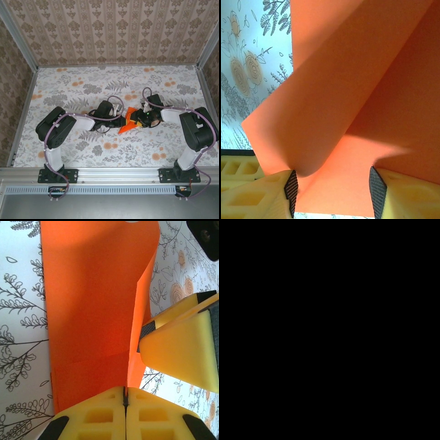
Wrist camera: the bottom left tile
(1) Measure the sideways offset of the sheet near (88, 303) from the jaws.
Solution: Left by 2.2 centimeters.
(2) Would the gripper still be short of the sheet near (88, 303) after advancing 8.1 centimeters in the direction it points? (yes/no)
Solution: No.
